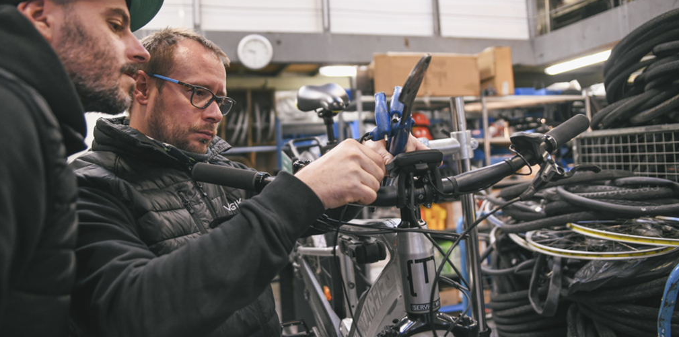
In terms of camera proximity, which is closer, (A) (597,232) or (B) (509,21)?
(A) (597,232)

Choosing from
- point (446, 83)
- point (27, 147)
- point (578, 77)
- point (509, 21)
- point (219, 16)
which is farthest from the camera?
point (578, 77)

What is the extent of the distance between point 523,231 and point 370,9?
4.13 m

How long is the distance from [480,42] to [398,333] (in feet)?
16.8

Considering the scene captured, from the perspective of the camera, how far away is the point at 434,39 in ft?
16.3

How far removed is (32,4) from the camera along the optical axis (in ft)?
1.74

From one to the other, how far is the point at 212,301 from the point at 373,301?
1.52ft

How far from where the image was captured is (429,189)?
0.69 metres

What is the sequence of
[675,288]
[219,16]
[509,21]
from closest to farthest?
[675,288] < [219,16] < [509,21]

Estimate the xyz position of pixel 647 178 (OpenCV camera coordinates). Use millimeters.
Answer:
(1006, 33, 1267)

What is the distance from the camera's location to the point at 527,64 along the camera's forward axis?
5.41 meters

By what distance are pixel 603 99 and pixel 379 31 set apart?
2758 millimetres

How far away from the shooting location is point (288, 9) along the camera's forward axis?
461 centimetres

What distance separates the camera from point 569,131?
734mm

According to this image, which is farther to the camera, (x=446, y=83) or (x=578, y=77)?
(x=578, y=77)

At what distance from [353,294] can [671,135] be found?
4.06 feet

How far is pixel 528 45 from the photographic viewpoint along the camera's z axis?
542 cm

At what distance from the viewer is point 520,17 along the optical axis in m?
5.40

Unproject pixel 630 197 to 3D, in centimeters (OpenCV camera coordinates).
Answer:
(92, 9, 123)

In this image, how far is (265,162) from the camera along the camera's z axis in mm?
5476

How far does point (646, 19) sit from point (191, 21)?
449cm

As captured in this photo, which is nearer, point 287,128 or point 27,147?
point 27,147

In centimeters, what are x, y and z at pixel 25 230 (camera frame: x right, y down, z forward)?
(-33, 6, 40)
